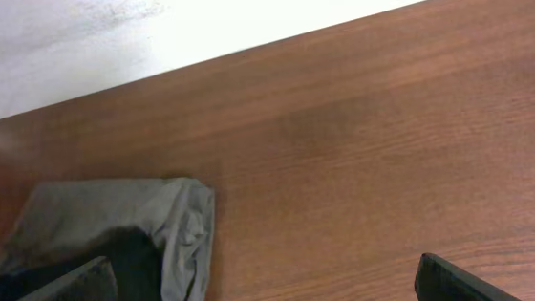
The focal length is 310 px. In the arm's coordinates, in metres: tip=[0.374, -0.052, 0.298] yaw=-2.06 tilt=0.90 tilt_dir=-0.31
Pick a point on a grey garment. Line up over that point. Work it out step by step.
Grey garment: at (74, 209)
Going straight down, the gripper lands at: (322, 295)
Offset right in the picture ≈ -0.332 m
Offset up in the picture ≈ 0.107 m
Picture right, in the arm's axes = (cos(yaw), sin(yaw)) = (cos(-2.06), sin(-2.06)) = (-0.470, -0.883)
Picture up, in the arm's axes = (-sin(yaw), cos(yaw)) = (0.883, -0.470)
Move = offset right * picture right + offset up * picture up = -0.332 * (-0.470, -0.883) + 0.107 * (0.883, -0.470) = (0.251, 0.243) m
Target = tip + move = (0.374, -0.052) + (0.251, 0.243) = (0.625, 0.191) m
Length of the move = sqrt(0.251^2 + 0.243^2) = 0.349 m
Already lined up (within 0.02 m)? 0.349 >= 0.02, so no
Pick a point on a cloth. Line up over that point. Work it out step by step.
Cloth: at (130, 251)
Going straight down, the gripper lands at: (322, 295)
Offset right in the picture ≈ -0.220 m
Offset up in the picture ≈ 0.046 m
Picture right, in the arm's axes = (cos(yaw), sin(yaw)) = (cos(-2.06), sin(-2.06)) = (-0.470, -0.883)
Picture up, in the arm's axes = (-sin(yaw), cos(yaw)) = (0.883, -0.470)
Move = offset right * picture right + offset up * picture up = -0.220 * (-0.470, -0.883) + 0.046 * (0.883, -0.470) = (0.144, 0.173) m
Target = tip + move = (0.374, -0.052) + (0.144, 0.173) = (0.518, 0.121) m
Length of the move = sqrt(0.144^2 + 0.173^2) = 0.225 m
Already lined up (within 0.02 m)? 0.225 >= 0.02, so no
